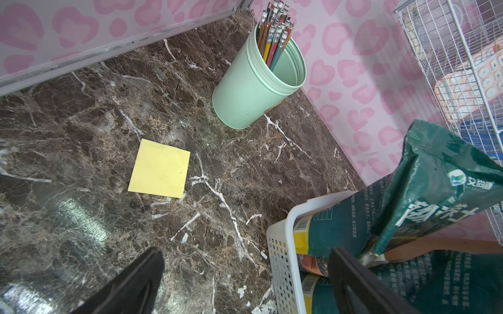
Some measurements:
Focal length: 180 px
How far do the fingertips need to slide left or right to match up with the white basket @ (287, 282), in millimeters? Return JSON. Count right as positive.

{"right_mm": 67}

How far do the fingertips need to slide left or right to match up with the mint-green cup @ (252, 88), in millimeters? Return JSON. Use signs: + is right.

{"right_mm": 11}

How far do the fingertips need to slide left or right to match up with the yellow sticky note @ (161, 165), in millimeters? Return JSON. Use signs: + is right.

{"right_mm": -134}

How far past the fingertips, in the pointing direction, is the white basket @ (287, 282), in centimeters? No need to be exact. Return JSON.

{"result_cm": 10}

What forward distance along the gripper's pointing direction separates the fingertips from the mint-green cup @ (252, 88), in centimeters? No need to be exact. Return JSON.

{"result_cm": 23}

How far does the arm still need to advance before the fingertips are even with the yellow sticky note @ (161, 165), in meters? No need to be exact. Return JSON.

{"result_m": 0.18}

